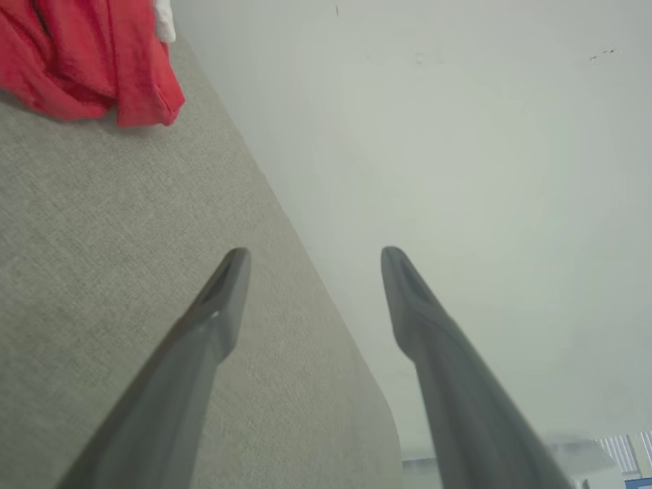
Question: What's the difference between how far the spot at pixel (636, 118) is and how far the spot at pixel (332, 438) is from the camera? Answer in a sentence.
Answer: The depth of the spot at pixel (636, 118) exceeds that of the spot at pixel (332, 438) by 15.1 cm.

Question: distance the spot at pixel (636, 118) and the spot at pixel (542, 303)
Answer in a sentence.
Answer: The actual distance between the spot at pixel (636, 118) and the spot at pixel (542, 303) is close to 42.3 cm.

Question: How much is the distance from the spot at pixel (332, 438) to the spot at pixel (294, 328)? Answer in a sentence.
Answer: The spot at pixel (294, 328) lies at a distance from the spot at pixel (332, 438) of about 13.5 cm.

Question: camera to the spot at pixel (250, 35) distance pls
Answer in a sentence.
Answer: From the viewpoint of this photo, the spot at pixel (250, 35) is 50.7 cm away.

Question: What's the depth to the spot at pixel (542, 303)? Answer in a sentence.
Answer: The distance from the camera to the spot at pixel (542, 303) is 76.7 cm.

